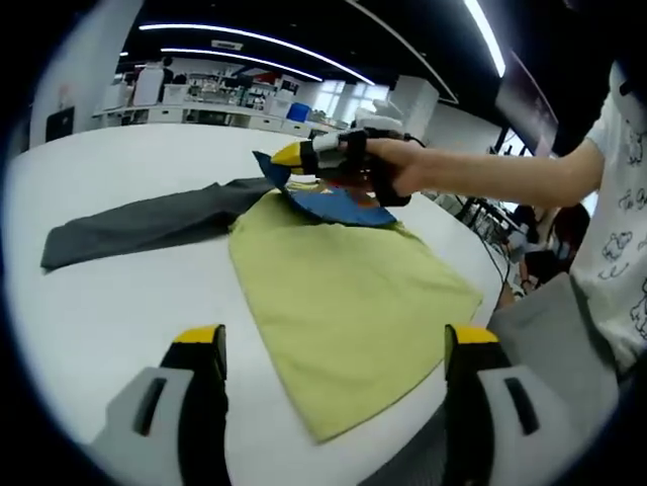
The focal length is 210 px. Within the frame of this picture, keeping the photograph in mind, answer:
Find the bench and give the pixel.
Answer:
(111, 313)

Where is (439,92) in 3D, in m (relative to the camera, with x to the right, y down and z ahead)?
(2.659, -3.615, 3.927)

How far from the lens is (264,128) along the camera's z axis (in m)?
2.133

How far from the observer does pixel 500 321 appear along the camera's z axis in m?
0.267

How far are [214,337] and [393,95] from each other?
17.793ft

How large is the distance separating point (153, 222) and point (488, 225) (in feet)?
7.638

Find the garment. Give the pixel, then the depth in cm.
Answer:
(349, 304), 22.5 cm

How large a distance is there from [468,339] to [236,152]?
65.6cm

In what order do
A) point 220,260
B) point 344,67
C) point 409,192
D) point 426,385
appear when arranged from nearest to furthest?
point 426,385, point 220,260, point 409,192, point 344,67

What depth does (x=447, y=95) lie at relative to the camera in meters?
3.812

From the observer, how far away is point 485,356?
6.4cm

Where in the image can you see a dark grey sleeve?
(142, 225)

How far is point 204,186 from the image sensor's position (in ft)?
1.076

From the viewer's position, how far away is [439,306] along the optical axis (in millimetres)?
273

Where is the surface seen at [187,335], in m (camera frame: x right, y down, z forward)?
(-0.073, 0.049, 0.080)

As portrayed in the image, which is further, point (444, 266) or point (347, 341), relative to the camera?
point (444, 266)

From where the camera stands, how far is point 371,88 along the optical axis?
5.179m

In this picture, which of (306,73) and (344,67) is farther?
(306,73)

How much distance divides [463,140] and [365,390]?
18.399 ft

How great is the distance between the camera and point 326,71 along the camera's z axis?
18.019 feet
